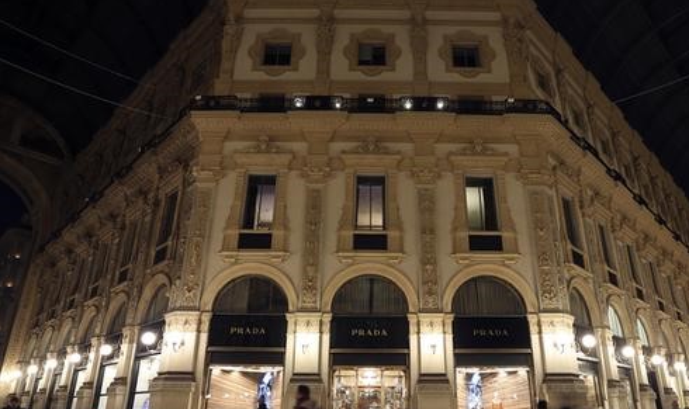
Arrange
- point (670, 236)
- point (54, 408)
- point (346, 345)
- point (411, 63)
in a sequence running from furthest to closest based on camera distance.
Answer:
point (670, 236) → point (54, 408) → point (411, 63) → point (346, 345)

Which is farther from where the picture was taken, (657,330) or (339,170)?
(657,330)

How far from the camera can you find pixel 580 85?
2430 cm

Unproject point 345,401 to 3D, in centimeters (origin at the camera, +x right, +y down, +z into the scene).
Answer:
(3, 637, 1510)

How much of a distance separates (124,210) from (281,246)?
11138mm

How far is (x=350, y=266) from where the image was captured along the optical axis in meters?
16.3

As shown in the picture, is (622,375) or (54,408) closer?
(622,375)

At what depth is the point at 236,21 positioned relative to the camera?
67.2 feet

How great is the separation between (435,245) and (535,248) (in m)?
3.57

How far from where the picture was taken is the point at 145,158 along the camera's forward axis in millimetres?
21691

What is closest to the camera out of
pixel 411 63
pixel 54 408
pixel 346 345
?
pixel 346 345

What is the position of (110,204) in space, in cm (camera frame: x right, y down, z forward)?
(-1180, 6, 2506)

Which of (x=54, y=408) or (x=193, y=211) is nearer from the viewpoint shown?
(x=193, y=211)

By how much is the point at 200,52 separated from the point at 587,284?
19.4 m

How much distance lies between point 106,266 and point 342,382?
47.6ft

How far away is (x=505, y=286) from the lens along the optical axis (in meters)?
16.0

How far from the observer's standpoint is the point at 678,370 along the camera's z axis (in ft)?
74.3

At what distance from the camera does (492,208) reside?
17380 millimetres

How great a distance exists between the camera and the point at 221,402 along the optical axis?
15.5m

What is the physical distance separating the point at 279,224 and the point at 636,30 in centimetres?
2314

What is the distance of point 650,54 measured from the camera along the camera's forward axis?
90.3 feet

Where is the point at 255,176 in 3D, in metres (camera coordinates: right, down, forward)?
(-3.33, -1.02, 18.33)

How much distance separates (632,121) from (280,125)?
24.1 metres
